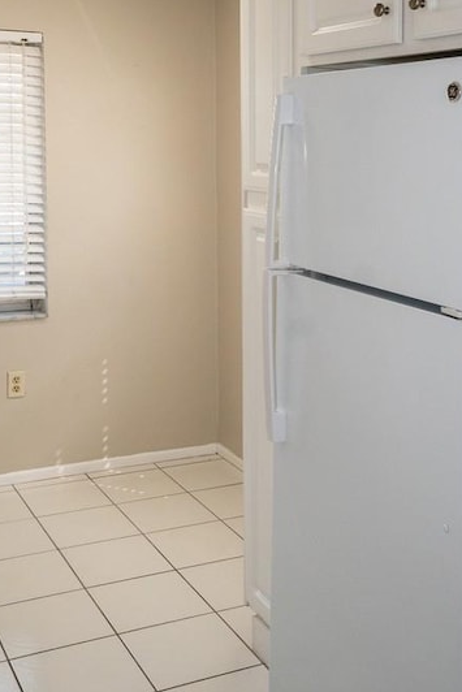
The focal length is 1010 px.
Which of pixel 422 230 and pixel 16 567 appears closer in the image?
pixel 422 230

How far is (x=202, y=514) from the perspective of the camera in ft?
13.8

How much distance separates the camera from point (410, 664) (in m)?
1.96

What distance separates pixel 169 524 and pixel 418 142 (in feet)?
8.52

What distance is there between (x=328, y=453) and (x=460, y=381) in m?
0.51

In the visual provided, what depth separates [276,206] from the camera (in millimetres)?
2305

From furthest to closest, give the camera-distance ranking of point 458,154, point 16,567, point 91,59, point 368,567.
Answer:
point 91,59 > point 16,567 > point 368,567 > point 458,154

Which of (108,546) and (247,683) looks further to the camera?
(108,546)

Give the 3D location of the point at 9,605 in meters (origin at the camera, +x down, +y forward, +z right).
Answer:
(0.85, 3.37, -0.73)

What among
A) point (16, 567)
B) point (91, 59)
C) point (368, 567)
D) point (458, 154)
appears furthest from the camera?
point (91, 59)

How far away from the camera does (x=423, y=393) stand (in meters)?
1.85

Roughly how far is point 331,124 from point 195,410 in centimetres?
298

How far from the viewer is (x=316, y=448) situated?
7.34 feet

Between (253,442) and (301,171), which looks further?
(253,442)

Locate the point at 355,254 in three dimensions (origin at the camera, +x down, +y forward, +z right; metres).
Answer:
(-0.19, 2.04, 0.25)

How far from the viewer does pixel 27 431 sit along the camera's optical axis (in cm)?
456

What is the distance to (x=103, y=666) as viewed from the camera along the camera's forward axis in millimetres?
2971

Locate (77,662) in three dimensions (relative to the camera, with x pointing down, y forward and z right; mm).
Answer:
(922, 2994, -448)

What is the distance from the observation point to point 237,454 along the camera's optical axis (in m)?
4.80

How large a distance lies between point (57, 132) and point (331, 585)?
9.29 ft

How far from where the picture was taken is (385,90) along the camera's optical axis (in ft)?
6.23

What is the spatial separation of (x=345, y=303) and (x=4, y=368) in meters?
2.70

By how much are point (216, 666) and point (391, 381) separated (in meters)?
1.38
